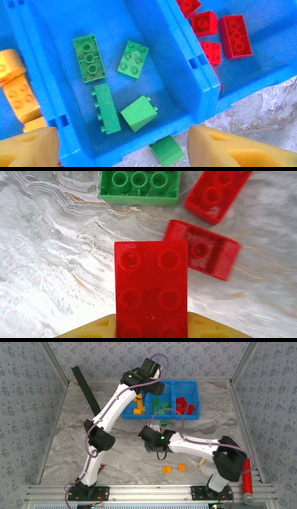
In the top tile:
Operator: Camera view: the far-edge containers seen at column 197, row 86 left or right of the gripper?
Options: right | left
Robot: right
Operator: How much reach is still needed along the approach axis to get level with the far-edge containers seen at column 197, row 86?
Options: 26 centimeters | 14 centimeters
Robot: 14 centimeters
